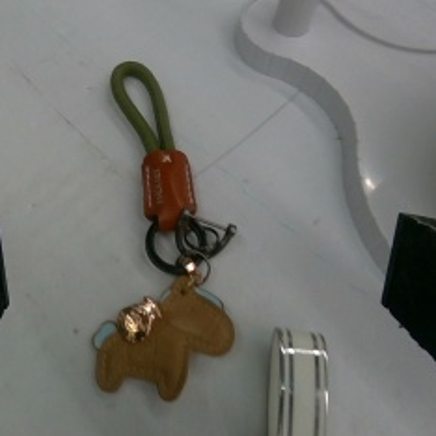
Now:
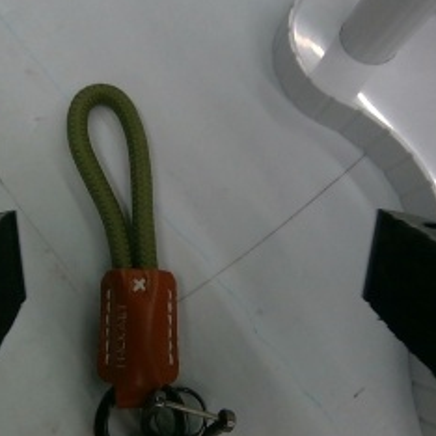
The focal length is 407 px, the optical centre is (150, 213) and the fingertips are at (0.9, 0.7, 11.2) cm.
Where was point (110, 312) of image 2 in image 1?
[150, 177]
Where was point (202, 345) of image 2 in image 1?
[210, 202]
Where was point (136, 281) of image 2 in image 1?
[164, 156]
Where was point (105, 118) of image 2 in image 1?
[132, 83]
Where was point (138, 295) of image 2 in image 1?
[167, 164]
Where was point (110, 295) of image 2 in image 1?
[148, 168]
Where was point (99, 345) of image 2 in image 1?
[144, 200]
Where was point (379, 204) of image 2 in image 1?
[313, 117]
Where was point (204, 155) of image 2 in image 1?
[198, 98]
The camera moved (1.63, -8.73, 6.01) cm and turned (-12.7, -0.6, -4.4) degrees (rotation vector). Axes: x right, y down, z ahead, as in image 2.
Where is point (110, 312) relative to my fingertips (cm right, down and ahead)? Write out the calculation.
In image 1: (150, 177)
Lens distortion: small
Corrected for the turn = (150, 177) rotated by (12.7, 0.6, 4.4) degrees = (161, 83)
Disparity in y = 83 − 312 = -229 px
Pixels from centre = 83 − 213 = -130 px
Depth = (focal length × move down − pixels from centre × move ahead) / disparity = (407 × (-8.73) − (-130) × 6.01) / (-229) = (-3553.11 − (-781.3)) / (-229) = -2771.81 / (-229) = 12.1 cm
Right of the camera = (x − centre x) × depth / focal length = (110 − 150) × 12.1 / 407 = -1.2 cm
Down from the camera = (y − centre y) × depth / focal length = (312 − 213) × 12.1 / 407 = 2.9 cm
Offset = (right, down, depth) − fingertips = (-1.2, 2.9, 12.1) − (0.9, 0.7, 11.2) = (-2.1, 2.2, 0.9) cm
Is that point where the fingertips would close? no
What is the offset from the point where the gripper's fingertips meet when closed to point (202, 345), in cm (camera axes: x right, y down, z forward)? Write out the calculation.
In image 1: (210, 202)
Lens distortion: small
Corrected for the turn = (210, 202) rotated by (12.7, 0.6, 4.4) degrees = (220, 115)
Disparity in y = 115 − 345 = -230 px
Pixels from centre = 115 − 213 = -98 px
Depth = (focal length × move down − pixels from centre × move ahead) / disparity = (407 × (-8.73) − (-98) × 6.01) / (-230) = (-3553.11 − (-588.98)) / (-230) = -2964.13 / (-230) = 12.9 cm
Right of the camera = (x − centre x) × depth / focal length = (202 − 150) × 12.9 / 407 = 1.6 cm
Down from the camera = (y − centre y) × depth / focal length = (345 − 213) × 12.9 / 407 = 4.2 cm
Offset = (right, down, depth) − fingertips = (1.6, 4.2, 12.9) − (0.9, 0.7, 11.2) = (0.7, 3.5, 1.7) cm
Is that point where the fingertips would close? no
